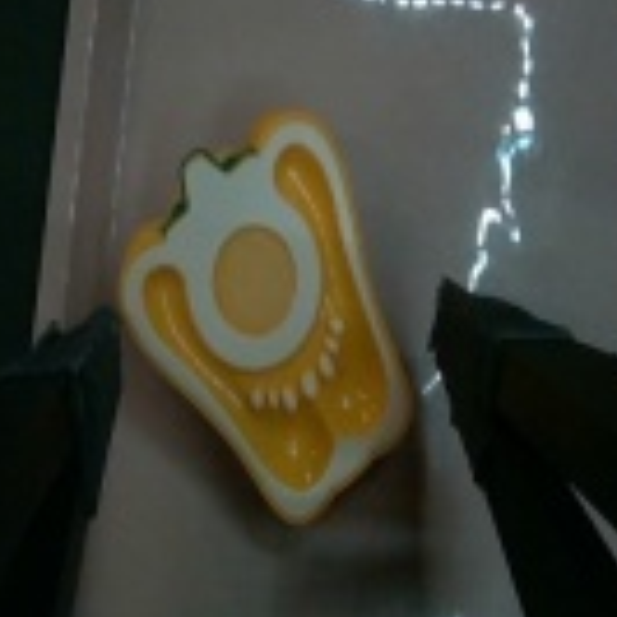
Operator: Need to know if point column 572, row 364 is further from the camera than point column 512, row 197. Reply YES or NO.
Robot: NO
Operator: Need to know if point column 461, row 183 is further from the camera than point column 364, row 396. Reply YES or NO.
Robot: YES
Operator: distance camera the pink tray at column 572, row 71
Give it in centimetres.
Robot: 18.9 cm
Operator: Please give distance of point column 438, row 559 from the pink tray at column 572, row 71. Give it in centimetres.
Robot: 9.7 cm
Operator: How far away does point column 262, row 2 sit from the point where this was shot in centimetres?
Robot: 18.4 cm
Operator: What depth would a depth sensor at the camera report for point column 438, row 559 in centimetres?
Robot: 17.7 cm
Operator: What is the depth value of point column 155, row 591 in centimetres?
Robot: 17.1 cm
